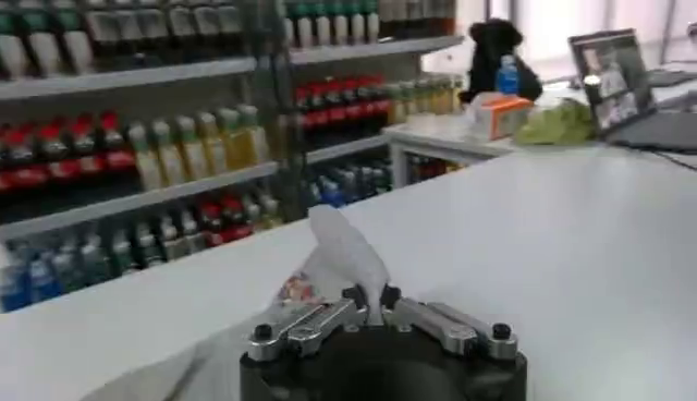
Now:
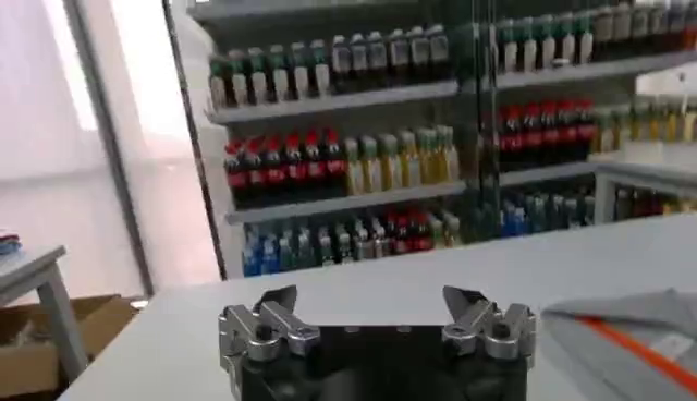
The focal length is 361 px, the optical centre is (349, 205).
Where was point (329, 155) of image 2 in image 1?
[109, 145]
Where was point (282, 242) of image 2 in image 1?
[59, 259]
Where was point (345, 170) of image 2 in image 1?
[134, 162]
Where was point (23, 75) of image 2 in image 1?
out of view
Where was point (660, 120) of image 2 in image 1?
[438, 94]
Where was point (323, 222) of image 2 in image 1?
[120, 225]
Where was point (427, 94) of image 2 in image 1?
[221, 70]
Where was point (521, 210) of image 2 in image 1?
[334, 184]
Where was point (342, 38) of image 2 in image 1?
[103, 1]
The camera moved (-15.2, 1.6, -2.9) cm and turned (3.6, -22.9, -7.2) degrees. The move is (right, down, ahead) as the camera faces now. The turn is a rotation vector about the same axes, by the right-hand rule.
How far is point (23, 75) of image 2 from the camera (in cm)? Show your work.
In image 1: out of view, so can't triangulate
Estimated depth: about 169.9 cm
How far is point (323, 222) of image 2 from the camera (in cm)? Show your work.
In image 1: (120, 225)
Lens distortion: small
Corrected for the turn = (120, 225) rotated by (-3.6, 22.9, 7.2) degrees = (286, 227)
Parallax in x = 286 - 323 = -37 px
Pixels from centre = 286 - 349 = -63 px
Depth = (focal length * move right - pixels from centre * move ahead) / parallax = (361 * (-15.2) - (-63) * (-2.9)) / (-37) = (-5487.2 - 182.7) / (-37) = -5669.9 / (-37) = 153.2 cm
